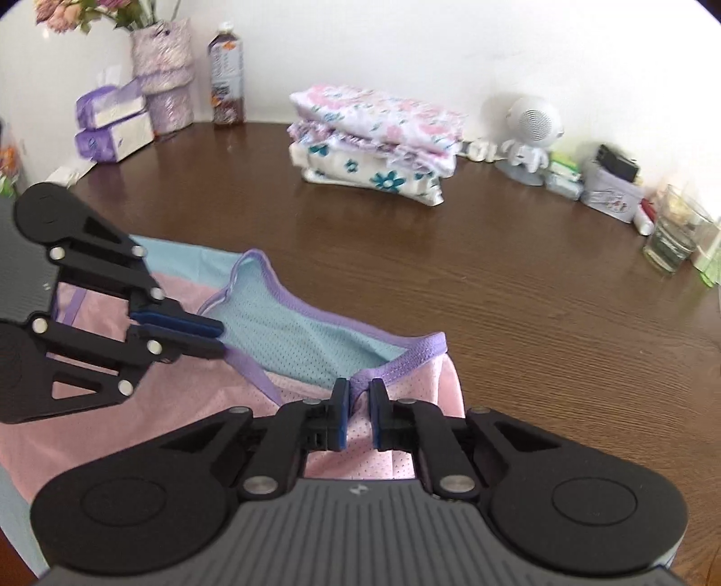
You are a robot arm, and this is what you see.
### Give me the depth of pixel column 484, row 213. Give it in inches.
It's 14.0 inches away.

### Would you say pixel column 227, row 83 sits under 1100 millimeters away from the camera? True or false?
True

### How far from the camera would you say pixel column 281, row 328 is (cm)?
Looks like 21.8 centimeters.

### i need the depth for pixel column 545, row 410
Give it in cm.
About 19.1 centimeters from the camera.

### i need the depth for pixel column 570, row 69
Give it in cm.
Roughly 34.6 centimeters from the viewpoint.

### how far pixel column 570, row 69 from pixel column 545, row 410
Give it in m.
Looks like 0.503 meters.

